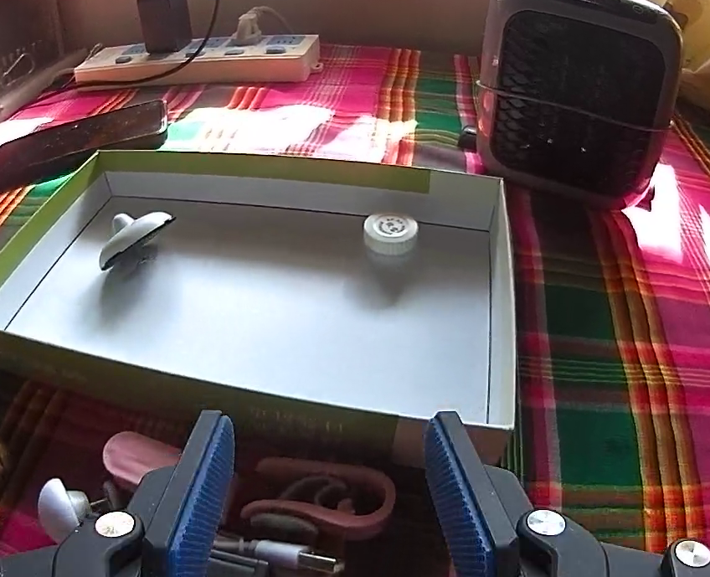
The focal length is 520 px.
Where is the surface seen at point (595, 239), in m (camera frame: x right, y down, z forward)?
(0.140, -0.028, 0.277)

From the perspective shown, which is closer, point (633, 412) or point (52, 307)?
point (633, 412)

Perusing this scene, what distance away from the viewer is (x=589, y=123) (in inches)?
10.11

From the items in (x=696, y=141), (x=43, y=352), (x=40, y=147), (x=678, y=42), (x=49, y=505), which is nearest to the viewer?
(x=49, y=505)

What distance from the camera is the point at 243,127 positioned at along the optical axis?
36.5cm

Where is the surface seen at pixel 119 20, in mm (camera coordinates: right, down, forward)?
(-311, -363, 574)

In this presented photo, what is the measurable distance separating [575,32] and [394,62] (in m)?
0.277

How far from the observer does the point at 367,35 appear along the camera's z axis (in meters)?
0.553

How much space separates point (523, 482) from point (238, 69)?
1.353ft

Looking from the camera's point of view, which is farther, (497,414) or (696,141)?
(696,141)

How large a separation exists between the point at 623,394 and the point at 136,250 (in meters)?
0.254

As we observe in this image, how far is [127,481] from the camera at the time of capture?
0.493 feet

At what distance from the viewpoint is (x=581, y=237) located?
278 millimetres

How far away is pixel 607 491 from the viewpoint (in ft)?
0.555

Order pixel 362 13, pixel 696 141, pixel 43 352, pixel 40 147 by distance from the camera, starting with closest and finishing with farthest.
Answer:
pixel 43 352, pixel 40 147, pixel 696 141, pixel 362 13

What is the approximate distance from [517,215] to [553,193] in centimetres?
3.3

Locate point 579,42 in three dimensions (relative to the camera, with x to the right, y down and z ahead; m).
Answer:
(0.121, -0.131, 0.234)

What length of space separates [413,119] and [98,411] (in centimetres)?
30.5

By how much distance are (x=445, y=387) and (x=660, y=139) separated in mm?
190

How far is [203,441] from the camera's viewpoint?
10.1 centimetres

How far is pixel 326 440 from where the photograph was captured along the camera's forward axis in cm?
17.2

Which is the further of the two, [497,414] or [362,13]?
[362,13]

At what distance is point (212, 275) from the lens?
251 mm
